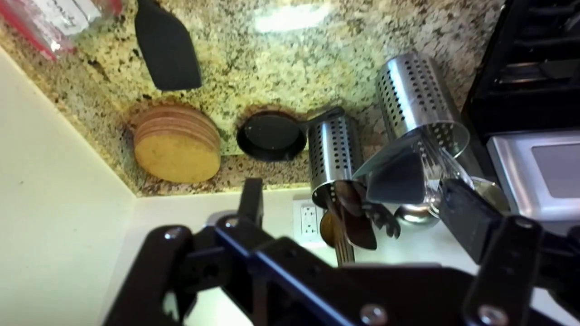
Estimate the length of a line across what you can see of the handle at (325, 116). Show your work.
Actual size ≈ 10.4 cm
Endpoints: (300, 127), (343, 109)
Size in pixels = sqrt((343 - 300)^2 + (127 - 109)^2) = 47 px
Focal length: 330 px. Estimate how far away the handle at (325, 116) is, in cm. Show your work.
Depth = focal length * actual size / size in pixels = 330 * 10.4 / 47 = 73.0 cm
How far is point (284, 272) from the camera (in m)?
0.085
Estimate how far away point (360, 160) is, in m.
0.661
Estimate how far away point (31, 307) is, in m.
0.524
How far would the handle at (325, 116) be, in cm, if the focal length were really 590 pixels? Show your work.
Depth = focal length * actual size / size in pixels = 590 * 10.4 / 47 = 130.6 cm
